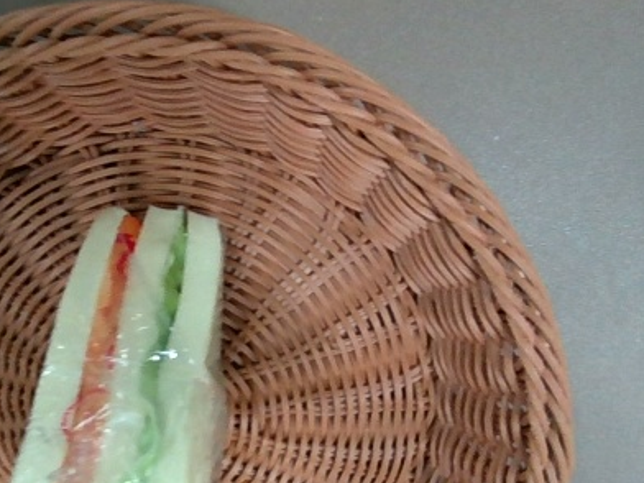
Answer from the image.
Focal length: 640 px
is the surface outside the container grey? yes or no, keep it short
yes, it's grey
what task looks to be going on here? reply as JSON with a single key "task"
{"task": "picking up a sandwich from a basket or placing it there"}
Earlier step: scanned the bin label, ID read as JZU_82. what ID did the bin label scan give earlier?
JZU_82
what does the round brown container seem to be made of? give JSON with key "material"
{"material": "woven wicker or wicker-style strands"}
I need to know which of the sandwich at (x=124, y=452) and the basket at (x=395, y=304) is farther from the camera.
basket
